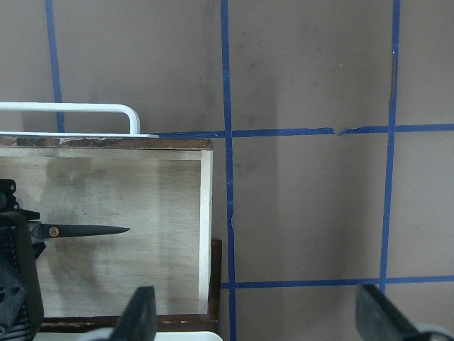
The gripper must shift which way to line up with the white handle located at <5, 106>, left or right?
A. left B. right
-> A
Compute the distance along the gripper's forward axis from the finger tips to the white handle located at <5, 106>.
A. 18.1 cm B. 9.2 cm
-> A
